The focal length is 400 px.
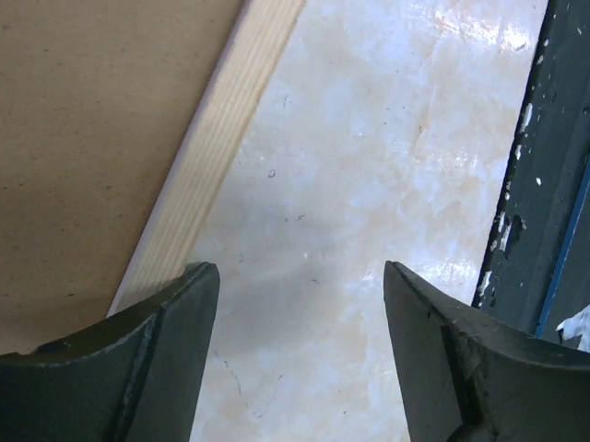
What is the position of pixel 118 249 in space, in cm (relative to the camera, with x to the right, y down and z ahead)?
(-5.6, 0.9, 12.6)

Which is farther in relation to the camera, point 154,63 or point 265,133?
point 265,133

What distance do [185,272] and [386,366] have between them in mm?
125

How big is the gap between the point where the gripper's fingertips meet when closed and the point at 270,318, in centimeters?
3.3

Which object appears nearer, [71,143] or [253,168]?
[71,143]

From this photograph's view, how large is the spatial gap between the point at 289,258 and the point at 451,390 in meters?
0.09

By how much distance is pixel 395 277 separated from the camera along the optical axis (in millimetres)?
138

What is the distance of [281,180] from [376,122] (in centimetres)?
4.8

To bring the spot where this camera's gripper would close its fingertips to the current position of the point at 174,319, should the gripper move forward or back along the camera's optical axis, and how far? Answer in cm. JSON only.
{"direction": "back", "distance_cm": 4.2}

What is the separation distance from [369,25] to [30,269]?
0.14 metres

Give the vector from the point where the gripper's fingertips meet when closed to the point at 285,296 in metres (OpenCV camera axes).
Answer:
(-0.006, 0.013, 0.021)

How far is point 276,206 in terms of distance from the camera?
15.7 cm

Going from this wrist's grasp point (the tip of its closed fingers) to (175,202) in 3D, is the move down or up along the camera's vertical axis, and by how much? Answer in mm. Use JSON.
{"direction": "up", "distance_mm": 25}

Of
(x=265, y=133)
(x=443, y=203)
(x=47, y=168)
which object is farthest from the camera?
(x=443, y=203)

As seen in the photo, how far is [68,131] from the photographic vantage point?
0.366ft

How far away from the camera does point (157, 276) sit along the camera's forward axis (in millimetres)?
133

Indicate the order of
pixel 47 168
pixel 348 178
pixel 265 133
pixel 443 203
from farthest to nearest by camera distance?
pixel 443 203 → pixel 348 178 → pixel 265 133 → pixel 47 168

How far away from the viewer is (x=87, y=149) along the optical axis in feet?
0.38

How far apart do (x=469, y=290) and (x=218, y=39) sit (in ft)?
0.60

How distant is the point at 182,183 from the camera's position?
129mm

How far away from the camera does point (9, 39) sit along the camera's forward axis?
3.96 inches

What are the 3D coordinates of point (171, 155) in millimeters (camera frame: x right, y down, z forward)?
(-39, -21, 125)

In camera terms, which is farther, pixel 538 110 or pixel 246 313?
pixel 538 110

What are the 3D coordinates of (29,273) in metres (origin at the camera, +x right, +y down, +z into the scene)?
(-0.079, 0.016, 0.118)

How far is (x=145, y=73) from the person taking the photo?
0.12 m

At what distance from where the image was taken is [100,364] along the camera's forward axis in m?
0.07

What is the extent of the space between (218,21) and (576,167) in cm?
22.0
